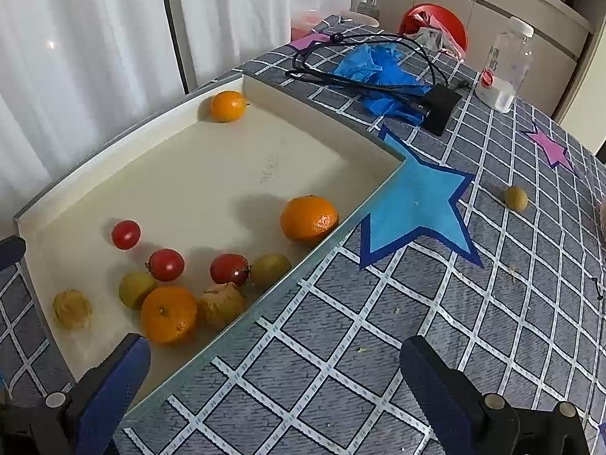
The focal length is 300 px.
[request] Would a leftward swipe starting at the big blue star near x=417, y=203, as seen by the camera, head toward the red cherry tomato near x=166, y=262?
[reply] yes
[request] If the red cherry tomato near x=166, y=262 and the big blue star near x=417, y=203 were packed into a tray keeping their left-to-right order from the photo, which end would the big blue star near x=417, y=203 go in, right or left?
[reply] right
